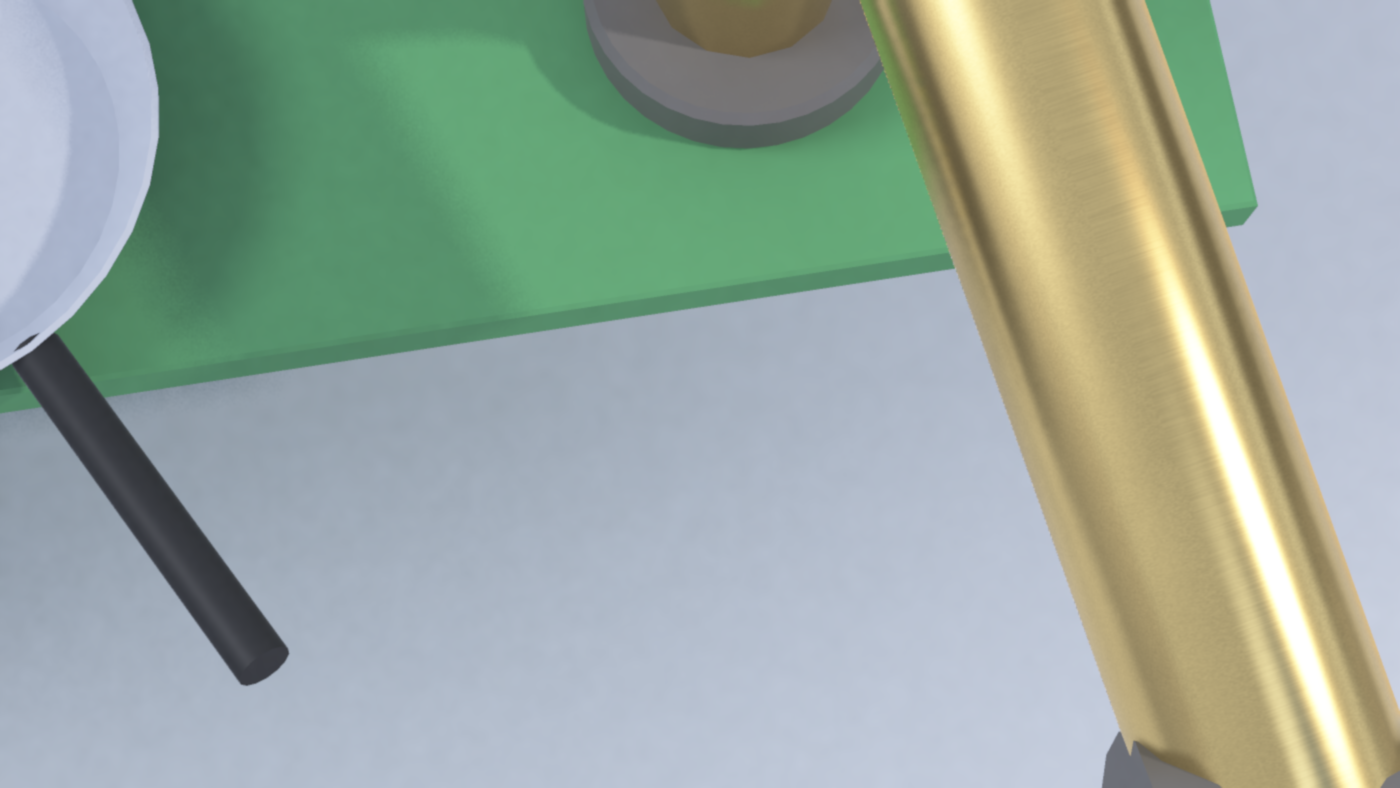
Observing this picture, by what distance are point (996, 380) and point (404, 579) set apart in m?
1.07

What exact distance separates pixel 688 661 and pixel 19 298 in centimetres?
83.3

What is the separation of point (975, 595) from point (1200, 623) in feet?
3.44

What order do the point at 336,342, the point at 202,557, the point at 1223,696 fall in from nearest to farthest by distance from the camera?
the point at 1223,696 < the point at 202,557 < the point at 336,342

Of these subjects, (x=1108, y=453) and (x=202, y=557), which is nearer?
(x=1108, y=453)

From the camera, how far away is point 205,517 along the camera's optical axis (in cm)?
166.7

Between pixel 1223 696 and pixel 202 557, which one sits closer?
pixel 1223 696

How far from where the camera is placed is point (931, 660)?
164.1 cm

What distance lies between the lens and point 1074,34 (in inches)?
24.12

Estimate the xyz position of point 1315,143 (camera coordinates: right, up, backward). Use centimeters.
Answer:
(50.8, 20.7, -174.5)

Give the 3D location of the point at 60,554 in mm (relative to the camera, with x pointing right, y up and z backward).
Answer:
(-501, -126, -1659)

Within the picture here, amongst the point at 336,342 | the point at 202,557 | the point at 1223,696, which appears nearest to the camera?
the point at 1223,696

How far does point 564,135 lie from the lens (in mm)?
918

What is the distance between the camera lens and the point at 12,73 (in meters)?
0.92

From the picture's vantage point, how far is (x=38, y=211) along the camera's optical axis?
90.5 cm

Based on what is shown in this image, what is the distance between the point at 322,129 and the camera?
91.9 cm

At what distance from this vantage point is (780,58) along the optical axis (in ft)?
2.92

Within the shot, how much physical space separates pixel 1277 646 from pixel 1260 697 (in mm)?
15

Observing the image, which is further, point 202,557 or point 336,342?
point 336,342

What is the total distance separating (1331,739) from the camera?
60.9 cm

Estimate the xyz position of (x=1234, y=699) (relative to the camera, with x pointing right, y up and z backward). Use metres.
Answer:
(0.154, -0.088, -0.610)

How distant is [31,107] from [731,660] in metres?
0.86

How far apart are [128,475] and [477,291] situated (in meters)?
0.17
